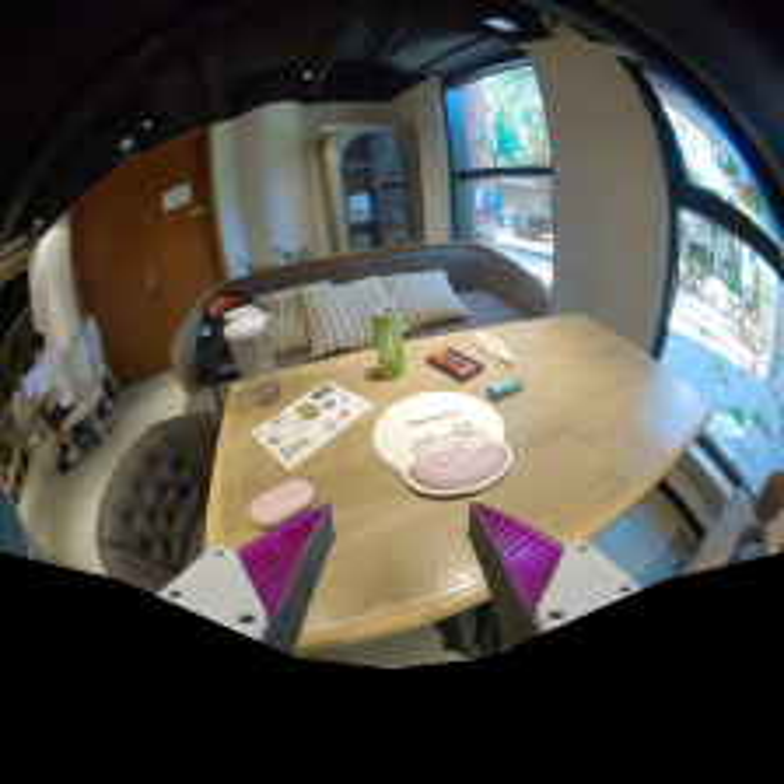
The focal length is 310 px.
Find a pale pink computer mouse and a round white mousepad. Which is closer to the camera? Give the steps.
Pale pink computer mouse: at (274, 509), depth ≈ 39.4 cm
Round white mousepad: at (439, 442), depth ≈ 50.0 cm
Comparison: 39.4 < 50.0
Answer: pale pink computer mouse
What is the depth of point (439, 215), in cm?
244.3
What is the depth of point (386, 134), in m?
2.090
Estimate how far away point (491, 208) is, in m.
2.003
